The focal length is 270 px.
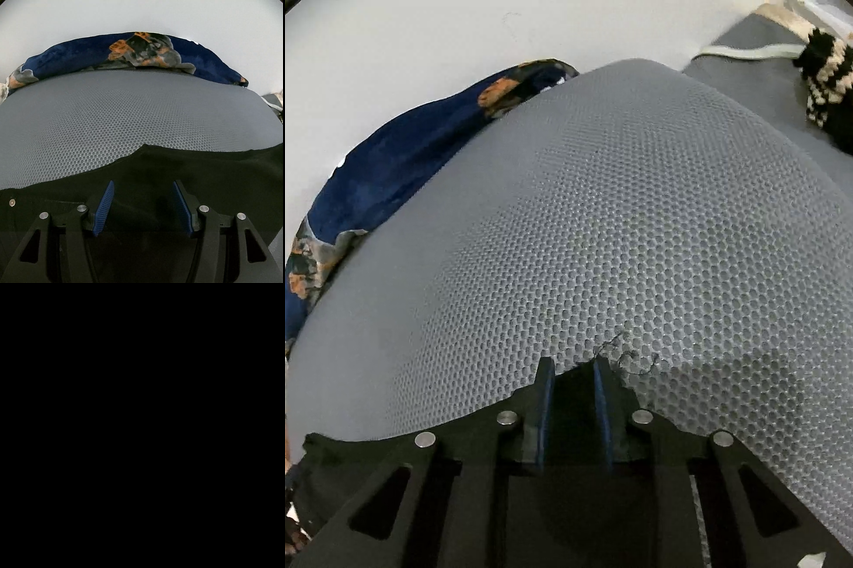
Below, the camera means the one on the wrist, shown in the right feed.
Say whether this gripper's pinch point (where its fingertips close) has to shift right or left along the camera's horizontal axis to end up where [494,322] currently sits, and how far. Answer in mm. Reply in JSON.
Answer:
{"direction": "left", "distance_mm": 51}

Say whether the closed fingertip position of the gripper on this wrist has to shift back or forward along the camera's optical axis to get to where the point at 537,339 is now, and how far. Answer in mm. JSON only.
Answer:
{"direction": "forward", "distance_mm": 24}

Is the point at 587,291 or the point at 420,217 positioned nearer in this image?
the point at 587,291

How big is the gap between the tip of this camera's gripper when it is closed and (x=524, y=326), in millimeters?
46

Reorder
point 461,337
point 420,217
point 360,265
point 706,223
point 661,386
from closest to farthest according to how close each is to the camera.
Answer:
point 661,386 → point 706,223 → point 461,337 → point 420,217 → point 360,265

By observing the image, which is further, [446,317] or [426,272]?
[426,272]

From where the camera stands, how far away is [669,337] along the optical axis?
12.2 cm

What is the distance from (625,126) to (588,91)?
99 millimetres

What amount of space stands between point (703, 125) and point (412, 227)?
1.030ft

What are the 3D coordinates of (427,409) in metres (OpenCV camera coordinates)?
(-0.104, 0.090, 0.162)

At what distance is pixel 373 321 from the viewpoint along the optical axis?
0.24 metres

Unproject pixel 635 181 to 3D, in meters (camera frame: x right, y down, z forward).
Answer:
(0.045, -0.070, 0.170)

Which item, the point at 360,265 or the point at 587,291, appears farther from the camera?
the point at 360,265

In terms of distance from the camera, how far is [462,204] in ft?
0.80

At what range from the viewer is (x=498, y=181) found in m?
0.23

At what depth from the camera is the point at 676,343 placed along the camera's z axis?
119 millimetres

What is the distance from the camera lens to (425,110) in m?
0.28

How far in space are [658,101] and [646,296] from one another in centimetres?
19.6

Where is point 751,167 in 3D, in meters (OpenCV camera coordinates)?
(0.121, -0.080, 0.138)

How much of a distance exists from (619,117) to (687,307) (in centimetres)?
18.5

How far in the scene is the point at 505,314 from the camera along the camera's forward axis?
0.547 feet

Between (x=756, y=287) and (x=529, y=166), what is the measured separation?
0.20 m

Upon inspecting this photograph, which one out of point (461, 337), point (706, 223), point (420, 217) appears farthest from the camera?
point (420, 217)

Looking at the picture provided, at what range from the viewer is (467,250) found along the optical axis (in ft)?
0.69

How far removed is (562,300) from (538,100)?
273mm

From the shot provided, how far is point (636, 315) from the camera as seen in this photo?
0.13 metres

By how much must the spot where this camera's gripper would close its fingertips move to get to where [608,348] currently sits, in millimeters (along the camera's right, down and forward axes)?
(16, -11, 5)
